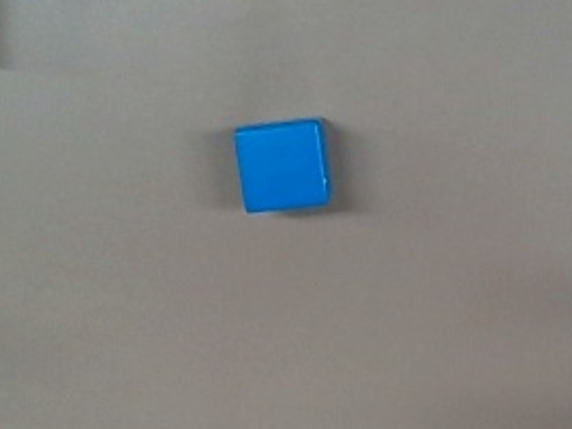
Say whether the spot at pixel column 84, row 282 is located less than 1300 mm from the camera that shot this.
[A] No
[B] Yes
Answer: B
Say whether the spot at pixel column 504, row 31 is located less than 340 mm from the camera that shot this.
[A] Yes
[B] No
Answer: B
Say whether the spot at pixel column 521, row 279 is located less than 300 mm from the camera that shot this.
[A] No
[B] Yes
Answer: A
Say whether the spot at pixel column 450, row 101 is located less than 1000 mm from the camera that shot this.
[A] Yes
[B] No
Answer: A
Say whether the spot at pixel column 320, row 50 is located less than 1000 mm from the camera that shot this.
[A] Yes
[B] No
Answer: A
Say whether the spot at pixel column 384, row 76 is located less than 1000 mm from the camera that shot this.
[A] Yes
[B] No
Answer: A
